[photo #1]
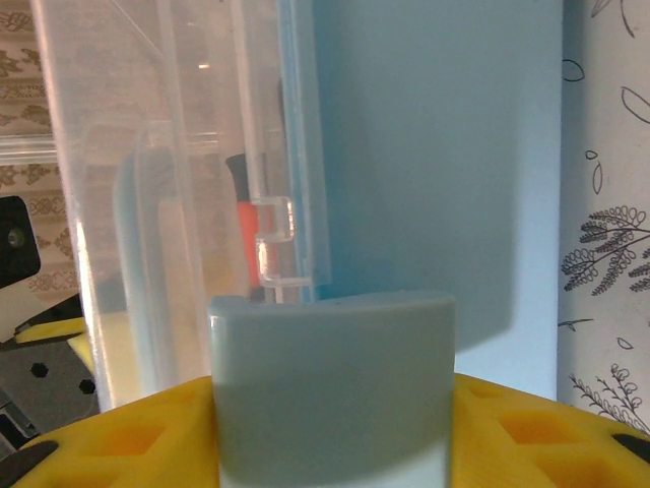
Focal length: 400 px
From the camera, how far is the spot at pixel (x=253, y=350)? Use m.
Approximately 0.07 metres
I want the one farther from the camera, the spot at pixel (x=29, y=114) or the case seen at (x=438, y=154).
The spot at pixel (x=29, y=114)
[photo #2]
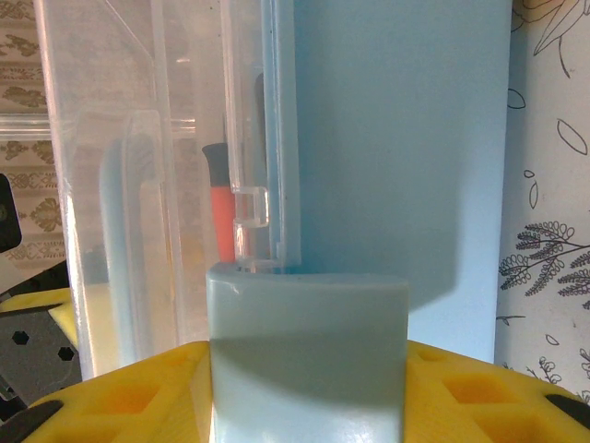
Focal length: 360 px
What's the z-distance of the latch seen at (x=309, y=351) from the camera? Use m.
Approximately 0.08 metres
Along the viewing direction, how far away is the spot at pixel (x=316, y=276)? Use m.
Approximately 0.08 metres
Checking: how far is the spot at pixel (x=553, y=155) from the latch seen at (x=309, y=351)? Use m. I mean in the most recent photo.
Approximately 0.09 metres
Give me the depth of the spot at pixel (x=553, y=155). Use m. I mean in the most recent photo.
Approximately 0.10 metres
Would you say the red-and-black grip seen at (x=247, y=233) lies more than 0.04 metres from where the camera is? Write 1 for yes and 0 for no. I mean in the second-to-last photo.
1
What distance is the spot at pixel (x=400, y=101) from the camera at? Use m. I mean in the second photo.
Approximately 0.09 metres
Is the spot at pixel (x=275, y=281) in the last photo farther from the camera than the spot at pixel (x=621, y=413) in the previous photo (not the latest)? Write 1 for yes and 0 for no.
0
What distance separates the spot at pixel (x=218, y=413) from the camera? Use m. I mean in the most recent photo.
Approximately 0.08 metres
